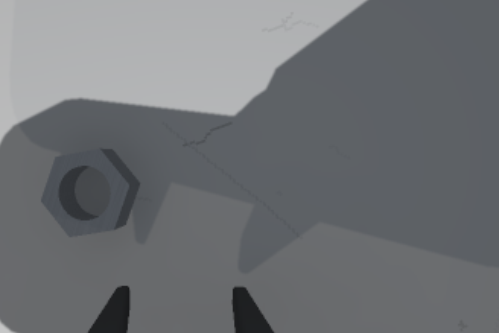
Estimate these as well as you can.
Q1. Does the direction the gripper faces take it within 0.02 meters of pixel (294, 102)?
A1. no

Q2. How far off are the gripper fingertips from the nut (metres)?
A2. approximately 0.035 meters

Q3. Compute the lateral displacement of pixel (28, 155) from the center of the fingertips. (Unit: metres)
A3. left by 0.040 meters

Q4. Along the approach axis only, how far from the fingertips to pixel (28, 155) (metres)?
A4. approximately 0.030 meters

